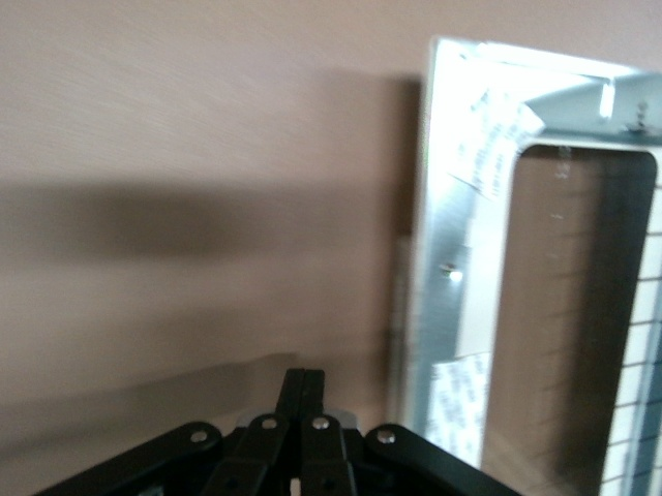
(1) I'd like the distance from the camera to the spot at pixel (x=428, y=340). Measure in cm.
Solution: 16.2 centimeters.
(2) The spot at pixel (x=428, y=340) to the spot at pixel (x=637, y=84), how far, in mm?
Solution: 145 millimeters.
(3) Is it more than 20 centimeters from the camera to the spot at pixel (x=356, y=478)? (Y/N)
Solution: N.
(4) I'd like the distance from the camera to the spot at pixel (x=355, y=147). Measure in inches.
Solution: 6.9 inches.
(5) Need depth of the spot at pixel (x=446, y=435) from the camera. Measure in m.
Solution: 0.173 meters.
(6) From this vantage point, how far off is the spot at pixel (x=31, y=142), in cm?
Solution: 13.2 centimeters.
